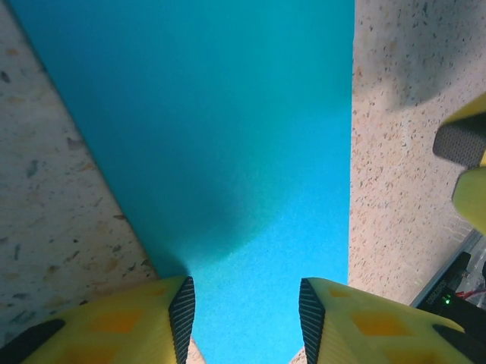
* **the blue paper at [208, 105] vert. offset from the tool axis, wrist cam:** Up by 6 centimetres.
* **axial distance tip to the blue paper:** 1 centimetre.
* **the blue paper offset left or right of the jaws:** Left by 1 centimetre.
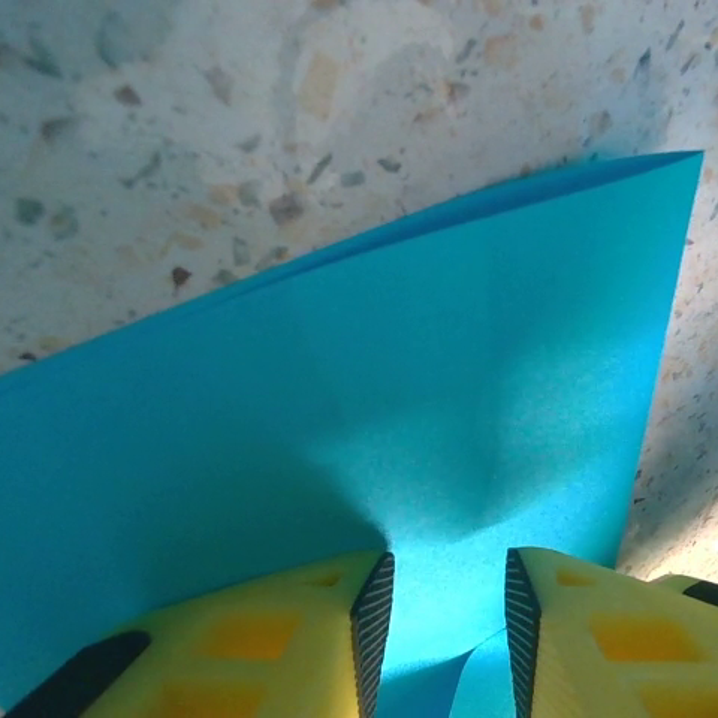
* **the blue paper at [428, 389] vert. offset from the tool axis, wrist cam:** Up by 4 centimetres.
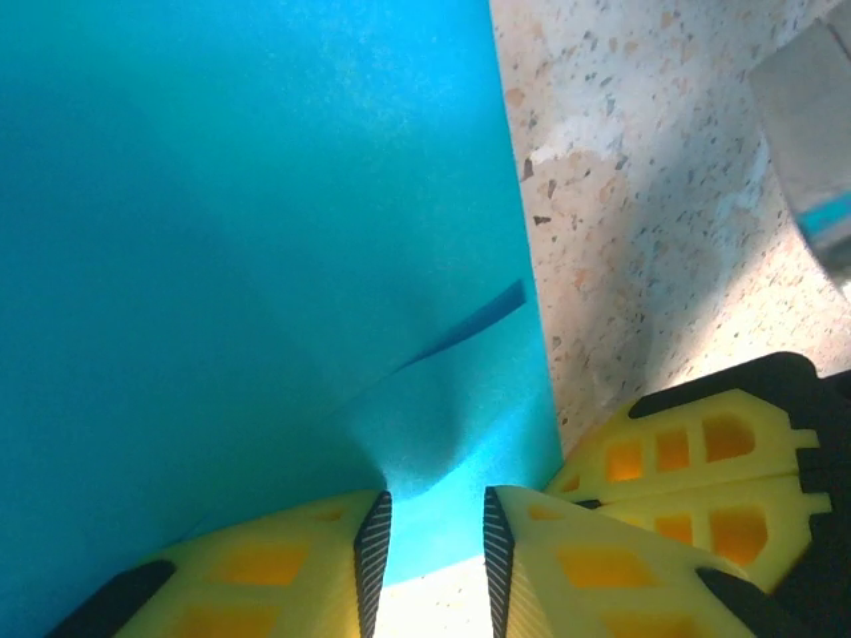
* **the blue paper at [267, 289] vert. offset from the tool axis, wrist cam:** Up by 5 centimetres.
